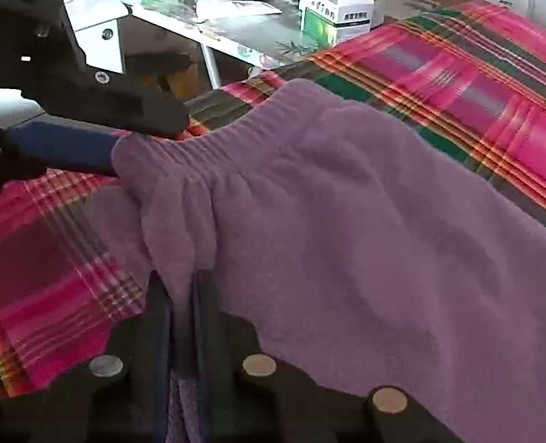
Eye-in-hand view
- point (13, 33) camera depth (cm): 8.6
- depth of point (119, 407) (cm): 7.1
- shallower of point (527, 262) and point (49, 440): point (49, 440)
